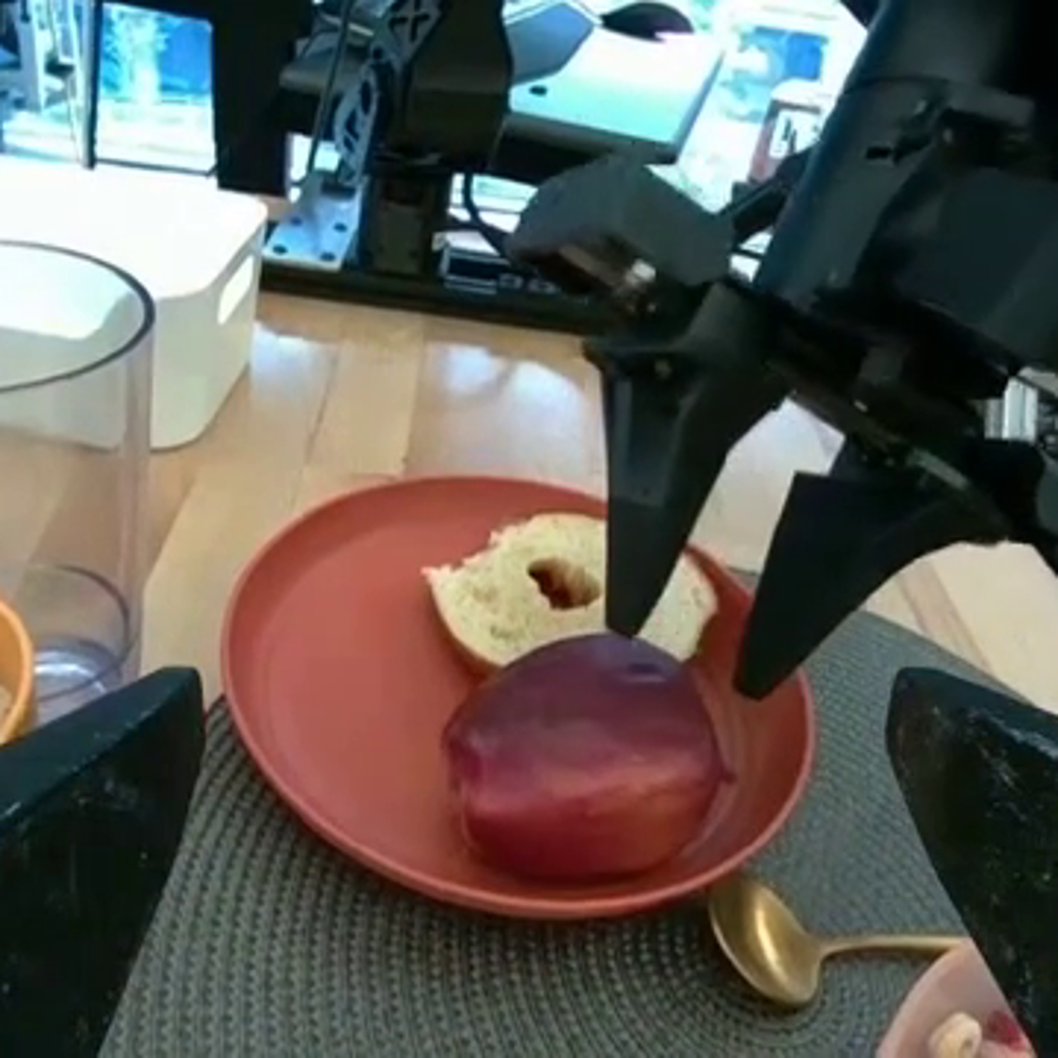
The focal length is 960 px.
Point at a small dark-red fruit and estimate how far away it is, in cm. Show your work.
Pixel: (589, 756)
Edges: (454, 801), (713, 723)
Size in pixels = √((713 − 454)² + (801 − 723)²) = 270 px
Physical size ≈ 7.5 cm
Distance from the camera = focal length × physical size ÷ size in pixels = 960 × 7.5 ÷ 270 = 26.7 cm
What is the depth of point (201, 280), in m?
0.408
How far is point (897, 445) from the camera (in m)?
0.261
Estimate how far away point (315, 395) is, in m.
0.512
